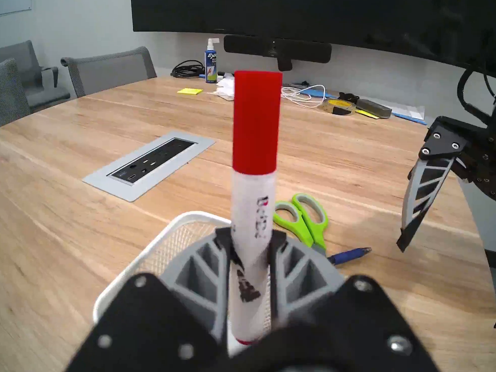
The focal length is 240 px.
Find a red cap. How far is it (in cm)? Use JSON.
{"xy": [257, 89], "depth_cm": 8.0}
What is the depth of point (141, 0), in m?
1.113
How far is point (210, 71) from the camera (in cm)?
106.6
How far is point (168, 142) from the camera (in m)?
0.526
